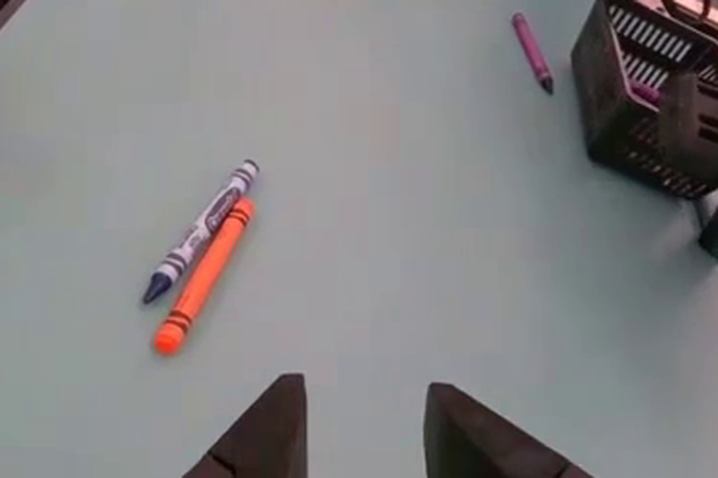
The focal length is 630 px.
How far would my fingertips travel in a straight line to get to the orange crayon located at (178, 320) in mm? Leave out the unit. 135
Work out how far the blue crayon located at (178, 260) is from the camera's viewpoint. Measure in mm. Leave out the unit. 245
Give the horizontal offset in the image from the fingertips to the blue crayon located at (178, 260). Measure in mm. left by 64
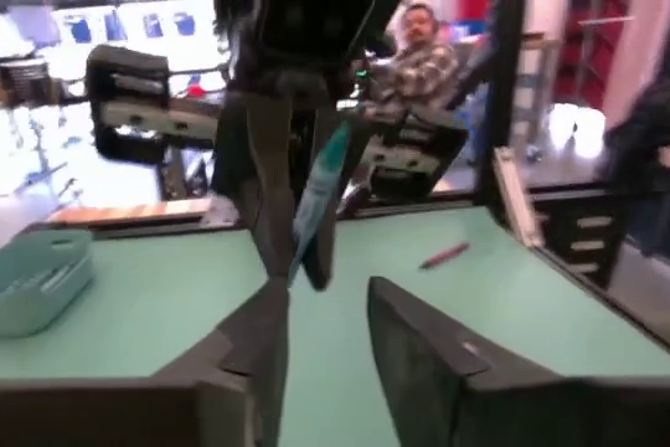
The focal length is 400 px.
How far would my fingertips travel in a straight line to get to the teal bin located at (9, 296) in mm? Leave out the unit. 404
